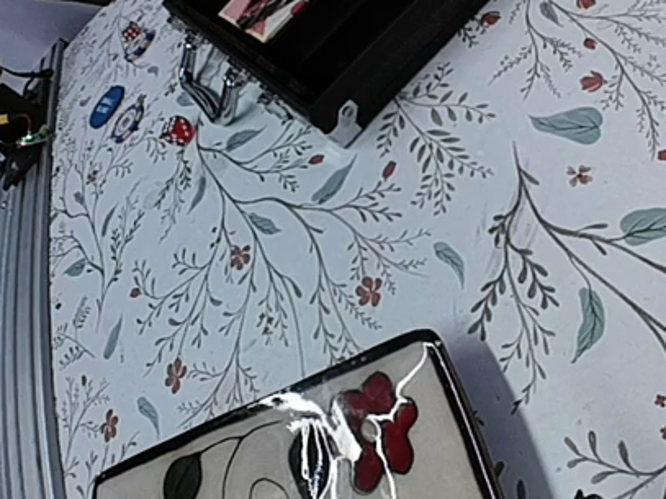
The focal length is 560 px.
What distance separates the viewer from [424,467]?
0.595 feet

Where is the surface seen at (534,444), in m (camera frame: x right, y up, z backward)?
(0.069, -0.068, -0.176)

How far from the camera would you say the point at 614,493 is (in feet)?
0.503

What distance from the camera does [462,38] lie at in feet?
0.912

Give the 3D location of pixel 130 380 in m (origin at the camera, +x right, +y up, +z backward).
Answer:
(-0.121, -0.077, -0.312)

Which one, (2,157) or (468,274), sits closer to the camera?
(468,274)

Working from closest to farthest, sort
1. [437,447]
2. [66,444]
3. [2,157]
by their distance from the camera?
[437,447]
[66,444]
[2,157]

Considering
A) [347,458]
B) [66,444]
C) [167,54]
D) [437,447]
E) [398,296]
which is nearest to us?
[437,447]

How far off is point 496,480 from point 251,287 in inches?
6.44

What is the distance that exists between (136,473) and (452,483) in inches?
6.38

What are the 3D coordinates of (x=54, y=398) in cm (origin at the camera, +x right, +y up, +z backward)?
(-20.0, -10.5, -35.6)

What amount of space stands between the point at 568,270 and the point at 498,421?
6.2 cm

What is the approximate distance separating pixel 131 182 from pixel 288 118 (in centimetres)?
15.5

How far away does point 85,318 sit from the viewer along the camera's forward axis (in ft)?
1.207

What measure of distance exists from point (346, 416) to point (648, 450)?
11.1 centimetres

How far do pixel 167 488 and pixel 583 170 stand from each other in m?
0.233

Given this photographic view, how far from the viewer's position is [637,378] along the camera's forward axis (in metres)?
0.165

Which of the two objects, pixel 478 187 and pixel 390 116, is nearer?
pixel 478 187

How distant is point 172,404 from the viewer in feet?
0.928

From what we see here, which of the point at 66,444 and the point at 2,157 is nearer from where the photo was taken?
the point at 66,444

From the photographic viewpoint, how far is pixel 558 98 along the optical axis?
0.229 metres

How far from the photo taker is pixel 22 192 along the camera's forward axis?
55.7cm

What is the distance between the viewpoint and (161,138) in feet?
1.346
